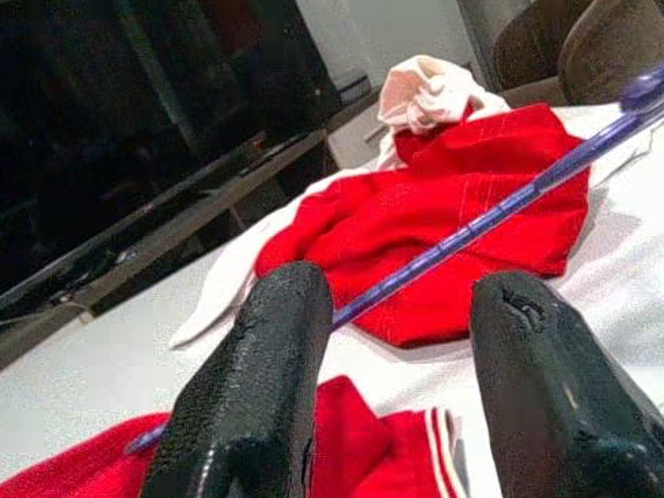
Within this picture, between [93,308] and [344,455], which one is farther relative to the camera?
[93,308]

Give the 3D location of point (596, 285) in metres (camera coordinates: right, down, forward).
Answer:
(0.146, 0.020, 0.299)

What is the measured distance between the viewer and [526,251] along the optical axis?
1.057ft

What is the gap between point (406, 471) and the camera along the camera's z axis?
0.740ft

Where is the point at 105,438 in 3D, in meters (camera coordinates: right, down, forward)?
(-0.110, 0.093, 0.272)

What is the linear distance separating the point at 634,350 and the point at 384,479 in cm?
12.6

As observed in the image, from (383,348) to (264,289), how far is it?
10.53 inches

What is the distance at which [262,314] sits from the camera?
78mm

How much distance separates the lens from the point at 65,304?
1.43 metres

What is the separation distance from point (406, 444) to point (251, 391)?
19.2 centimetres

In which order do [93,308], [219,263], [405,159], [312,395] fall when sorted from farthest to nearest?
[93,308], [219,263], [405,159], [312,395]

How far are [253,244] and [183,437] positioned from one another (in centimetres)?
53.5

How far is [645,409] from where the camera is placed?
6.1cm

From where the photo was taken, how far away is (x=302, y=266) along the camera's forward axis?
0.10m

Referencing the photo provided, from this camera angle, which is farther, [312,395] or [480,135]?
[480,135]

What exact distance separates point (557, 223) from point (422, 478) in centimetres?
18.5

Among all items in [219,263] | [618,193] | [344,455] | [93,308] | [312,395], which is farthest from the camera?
[93,308]

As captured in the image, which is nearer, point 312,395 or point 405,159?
point 312,395

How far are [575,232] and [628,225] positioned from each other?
0.123 ft

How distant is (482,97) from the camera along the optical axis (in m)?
0.45

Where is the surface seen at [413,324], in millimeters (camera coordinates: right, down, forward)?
(47, 44, 319)

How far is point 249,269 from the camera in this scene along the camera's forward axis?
1.789 feet

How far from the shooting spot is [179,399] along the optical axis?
6.6cm
